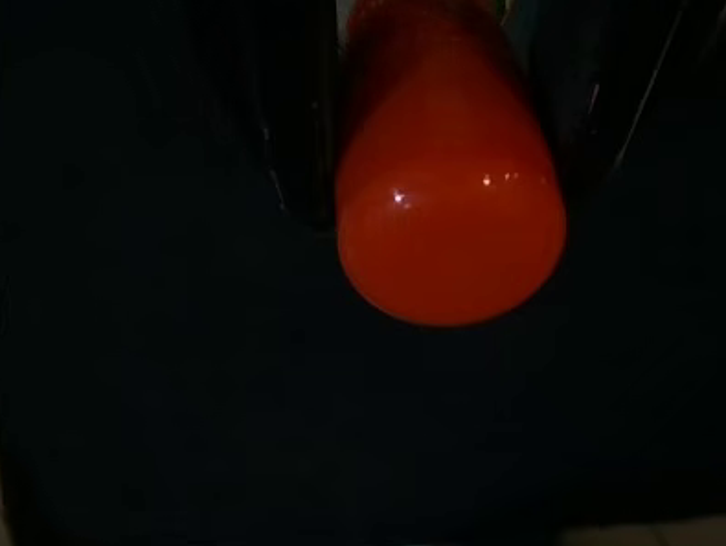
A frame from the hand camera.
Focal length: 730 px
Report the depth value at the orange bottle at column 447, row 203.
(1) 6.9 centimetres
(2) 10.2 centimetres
1
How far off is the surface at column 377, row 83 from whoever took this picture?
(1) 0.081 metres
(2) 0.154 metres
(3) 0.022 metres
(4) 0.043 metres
1
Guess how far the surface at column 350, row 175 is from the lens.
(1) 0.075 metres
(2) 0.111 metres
1
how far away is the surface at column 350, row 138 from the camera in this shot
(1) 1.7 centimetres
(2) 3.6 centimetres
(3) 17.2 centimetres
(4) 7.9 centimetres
4
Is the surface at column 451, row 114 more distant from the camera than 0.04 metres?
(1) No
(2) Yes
2
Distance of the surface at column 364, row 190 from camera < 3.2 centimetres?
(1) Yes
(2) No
2
